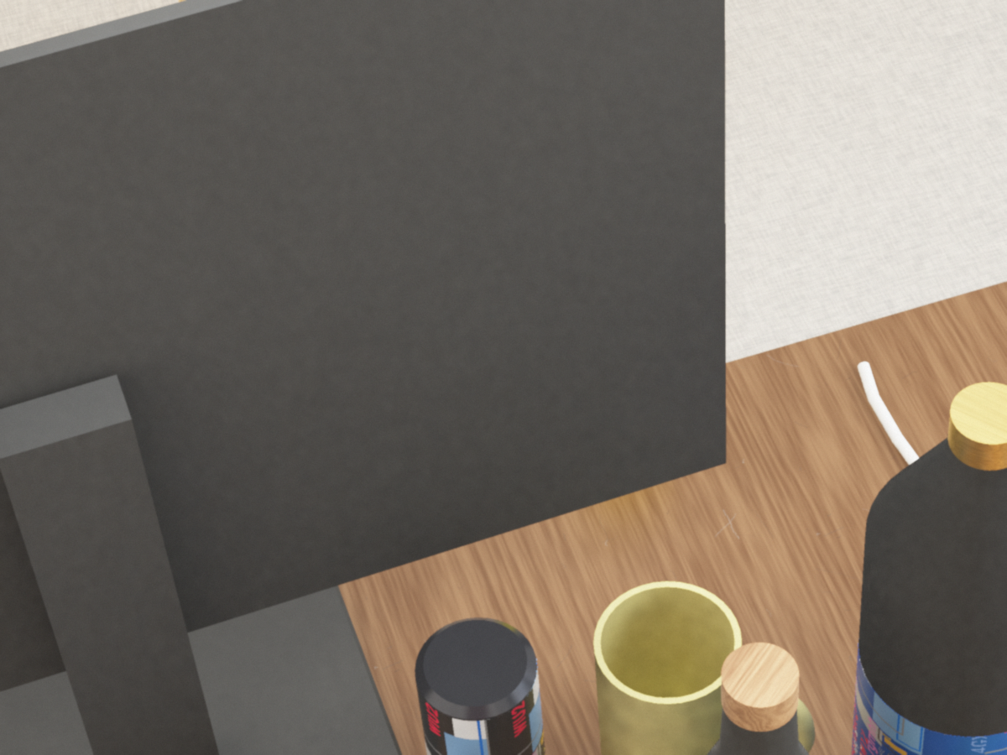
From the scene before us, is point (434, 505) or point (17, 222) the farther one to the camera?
point (434, 505)

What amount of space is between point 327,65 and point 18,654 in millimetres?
345

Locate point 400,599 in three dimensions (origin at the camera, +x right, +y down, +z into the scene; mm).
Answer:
(-51, 111, 1396)

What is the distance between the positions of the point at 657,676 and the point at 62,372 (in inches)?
13.98

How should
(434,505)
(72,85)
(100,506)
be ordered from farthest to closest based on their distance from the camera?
(434,505), (100,506), (72,85)

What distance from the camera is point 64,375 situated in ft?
3.690

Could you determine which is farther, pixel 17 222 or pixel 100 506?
pixel 100 506

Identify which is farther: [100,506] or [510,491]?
[510,491]

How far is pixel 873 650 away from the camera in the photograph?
1.142 metres

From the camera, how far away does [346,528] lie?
4.132 ft

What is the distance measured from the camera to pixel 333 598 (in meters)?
1.387

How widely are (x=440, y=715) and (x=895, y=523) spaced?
226 mm

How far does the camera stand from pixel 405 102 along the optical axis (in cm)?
107.7

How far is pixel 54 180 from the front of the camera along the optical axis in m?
1.046

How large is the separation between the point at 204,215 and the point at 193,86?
0.067 m

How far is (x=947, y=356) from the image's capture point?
147.4 cm

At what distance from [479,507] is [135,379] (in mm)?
206

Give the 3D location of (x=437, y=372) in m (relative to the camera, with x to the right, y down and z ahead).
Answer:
(-0.028, -0.002, 1.201)

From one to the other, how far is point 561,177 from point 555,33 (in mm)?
79

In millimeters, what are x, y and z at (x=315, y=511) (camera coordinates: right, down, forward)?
(-84, 59, 1242)

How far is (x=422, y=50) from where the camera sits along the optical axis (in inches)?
41.74

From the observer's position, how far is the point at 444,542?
1.291m

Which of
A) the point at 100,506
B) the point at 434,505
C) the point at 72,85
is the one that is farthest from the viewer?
the point at 434,505
